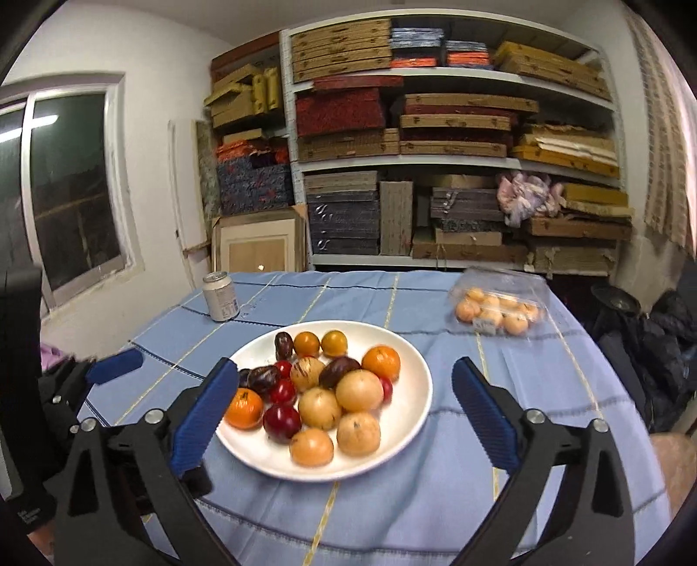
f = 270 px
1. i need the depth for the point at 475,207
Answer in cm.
118.3 cm
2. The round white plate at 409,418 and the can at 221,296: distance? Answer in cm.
41.1 cm
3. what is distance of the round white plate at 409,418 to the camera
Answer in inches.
9.7 in
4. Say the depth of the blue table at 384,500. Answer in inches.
7.2 in
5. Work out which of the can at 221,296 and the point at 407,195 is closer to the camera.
The can at 221,296
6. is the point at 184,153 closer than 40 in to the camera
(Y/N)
N
